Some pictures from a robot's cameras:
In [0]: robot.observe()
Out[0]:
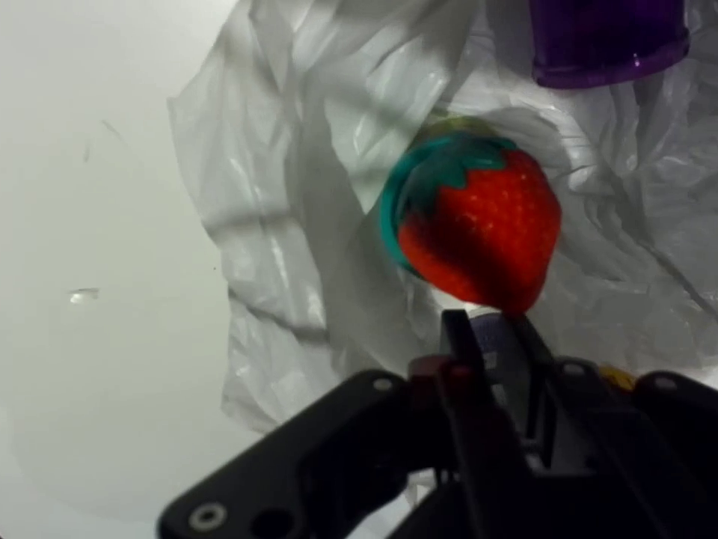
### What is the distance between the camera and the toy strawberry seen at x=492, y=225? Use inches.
5

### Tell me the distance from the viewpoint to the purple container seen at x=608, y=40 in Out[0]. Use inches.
6

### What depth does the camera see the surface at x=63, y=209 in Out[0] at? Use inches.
10

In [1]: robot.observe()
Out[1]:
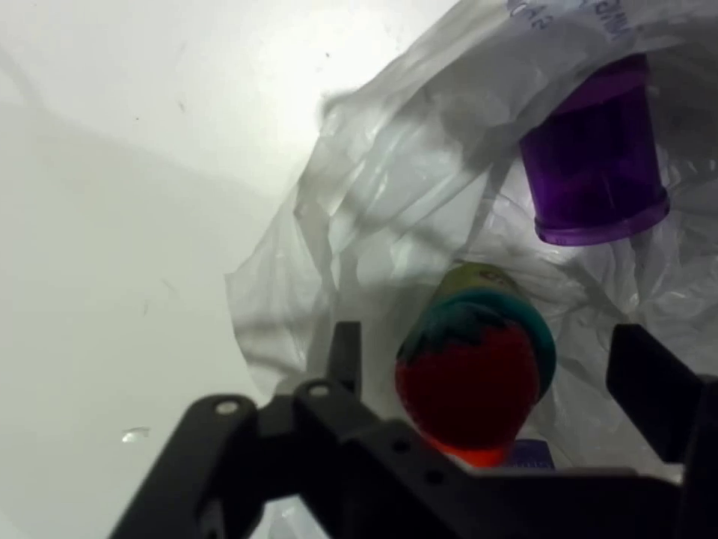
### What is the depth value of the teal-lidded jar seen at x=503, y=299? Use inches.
7

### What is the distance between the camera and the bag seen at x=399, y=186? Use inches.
7

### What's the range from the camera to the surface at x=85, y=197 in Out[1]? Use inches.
10

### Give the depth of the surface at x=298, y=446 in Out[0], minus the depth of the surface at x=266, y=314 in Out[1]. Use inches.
-3

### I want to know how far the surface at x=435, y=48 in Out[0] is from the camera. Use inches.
6

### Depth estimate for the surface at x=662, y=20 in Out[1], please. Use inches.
5

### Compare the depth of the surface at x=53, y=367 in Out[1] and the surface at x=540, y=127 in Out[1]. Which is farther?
surface at x=53, y=367 in Out[1]

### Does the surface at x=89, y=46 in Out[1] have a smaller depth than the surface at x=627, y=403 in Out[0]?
No.

